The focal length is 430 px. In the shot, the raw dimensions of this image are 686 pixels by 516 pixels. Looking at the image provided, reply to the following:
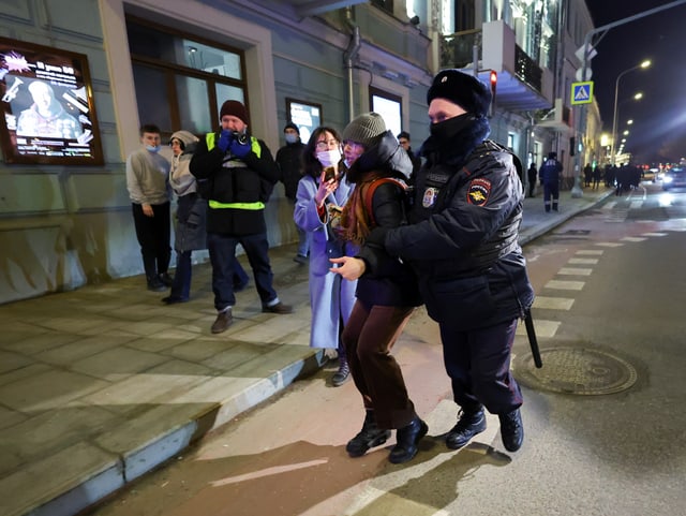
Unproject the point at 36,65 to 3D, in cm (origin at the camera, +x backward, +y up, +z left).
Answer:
(-504, 223, 356)

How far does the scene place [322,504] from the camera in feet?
6.79

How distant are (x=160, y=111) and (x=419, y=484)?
6.71 m

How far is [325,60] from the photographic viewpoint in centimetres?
930

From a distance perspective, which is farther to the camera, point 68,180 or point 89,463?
point 68,180

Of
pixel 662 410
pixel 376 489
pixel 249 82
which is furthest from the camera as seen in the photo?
pixel 249 82

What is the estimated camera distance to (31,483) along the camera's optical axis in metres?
2.06

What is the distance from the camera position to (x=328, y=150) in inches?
116

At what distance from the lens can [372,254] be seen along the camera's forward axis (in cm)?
206

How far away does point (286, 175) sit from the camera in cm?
711

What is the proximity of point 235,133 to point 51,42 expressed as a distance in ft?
10.7

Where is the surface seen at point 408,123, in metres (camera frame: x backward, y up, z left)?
(-12.61, 3.90, -1.92)

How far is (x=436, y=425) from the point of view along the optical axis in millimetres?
2670

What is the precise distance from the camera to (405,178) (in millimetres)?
2271

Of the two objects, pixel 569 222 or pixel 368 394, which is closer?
pixel 368 394

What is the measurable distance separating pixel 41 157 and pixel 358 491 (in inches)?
209

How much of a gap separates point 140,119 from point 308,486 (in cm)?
618

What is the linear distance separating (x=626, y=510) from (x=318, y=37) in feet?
30.5

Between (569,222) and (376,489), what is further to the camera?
(569,222)

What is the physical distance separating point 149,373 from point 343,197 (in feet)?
6.37

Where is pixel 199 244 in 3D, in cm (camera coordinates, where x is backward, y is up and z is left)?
(-467, 15, 154)

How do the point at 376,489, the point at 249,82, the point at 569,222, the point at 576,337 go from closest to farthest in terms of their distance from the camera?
the point at 376,489 < the point at 576,337 < the point at 249,82 < the point at 569,222

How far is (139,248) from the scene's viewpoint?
6281 mm
